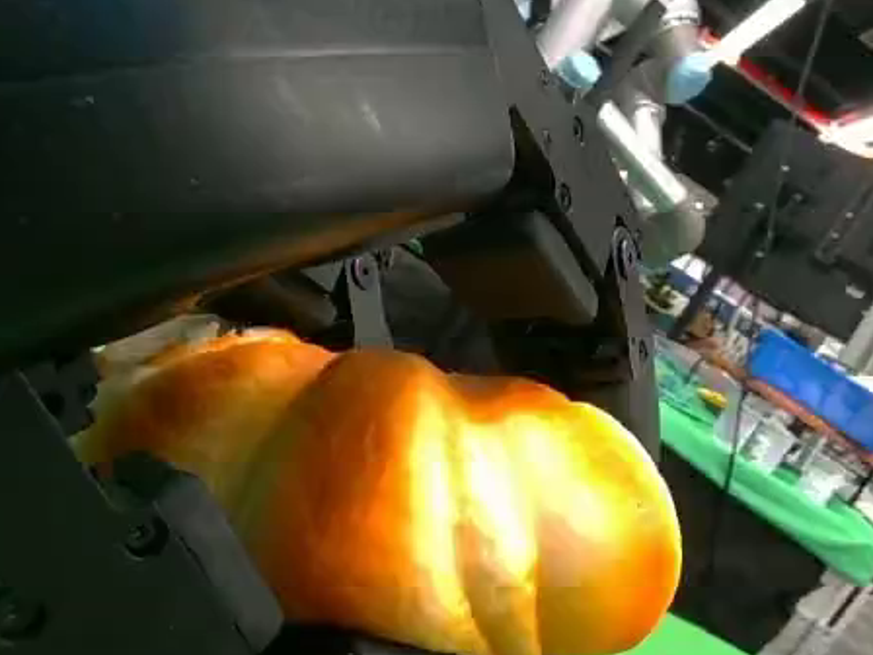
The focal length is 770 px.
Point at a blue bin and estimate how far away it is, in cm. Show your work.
Position in the image: (784, 365)
Opposite edges: (813, 413), (840, 370)
Span in pixels = sqrt((840 - 813)**2 + (413 - 370)**2) = 51 px
Actual span ~ 7.1 cm
Depth = focal length * actual span / span in pixels = 770 * 7.1 / 51 = 107.2 cm
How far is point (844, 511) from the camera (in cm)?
106.5
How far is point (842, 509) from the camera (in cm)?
106.7
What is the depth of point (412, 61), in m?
0.08
